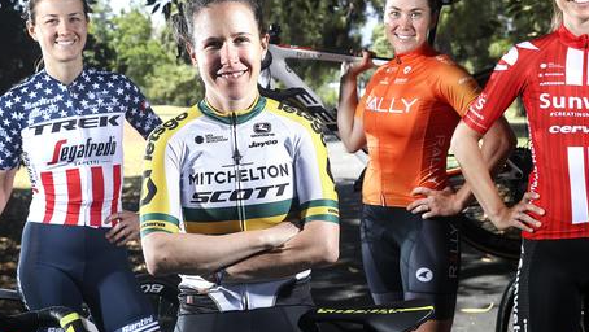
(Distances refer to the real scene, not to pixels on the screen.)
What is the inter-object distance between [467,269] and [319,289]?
1947 mm

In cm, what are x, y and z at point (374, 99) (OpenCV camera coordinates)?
(41, -34, 459)

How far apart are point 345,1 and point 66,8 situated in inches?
1004

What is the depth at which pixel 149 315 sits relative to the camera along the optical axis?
4.10 m

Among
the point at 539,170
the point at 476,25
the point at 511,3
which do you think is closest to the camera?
the point at 539,170

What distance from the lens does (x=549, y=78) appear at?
11.5 ft

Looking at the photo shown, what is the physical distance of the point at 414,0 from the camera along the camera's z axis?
4320mm

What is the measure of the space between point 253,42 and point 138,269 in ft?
26.4

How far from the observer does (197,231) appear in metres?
2.64

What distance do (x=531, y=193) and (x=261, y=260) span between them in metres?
1.41

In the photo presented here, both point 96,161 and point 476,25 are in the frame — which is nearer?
point 96,161

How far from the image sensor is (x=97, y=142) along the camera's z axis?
4184mm

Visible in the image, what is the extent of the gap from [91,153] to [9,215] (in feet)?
33.5

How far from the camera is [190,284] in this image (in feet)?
8.72

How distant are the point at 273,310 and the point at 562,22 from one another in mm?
1833

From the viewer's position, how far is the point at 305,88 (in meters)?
8.67

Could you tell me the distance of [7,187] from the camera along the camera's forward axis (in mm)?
4340

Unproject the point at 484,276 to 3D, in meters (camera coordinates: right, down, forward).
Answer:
(2.02, 1.18, 9.58)

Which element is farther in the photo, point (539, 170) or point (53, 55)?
point (53, 55)

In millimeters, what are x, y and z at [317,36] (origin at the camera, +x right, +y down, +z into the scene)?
(677, -3848, 26938)

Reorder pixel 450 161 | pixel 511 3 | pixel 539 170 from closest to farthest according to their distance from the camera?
pixel 539 170
pixel 450 161
pixel 511 3

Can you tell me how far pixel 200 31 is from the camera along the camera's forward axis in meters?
2.65

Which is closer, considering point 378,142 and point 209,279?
point 209,279
